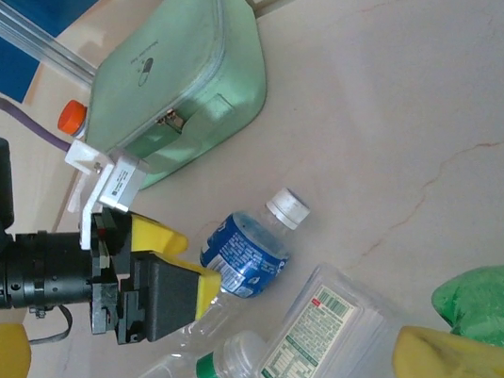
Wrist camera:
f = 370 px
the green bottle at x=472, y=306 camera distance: 7.0 inches
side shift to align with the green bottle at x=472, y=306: 5.0 inches to the right
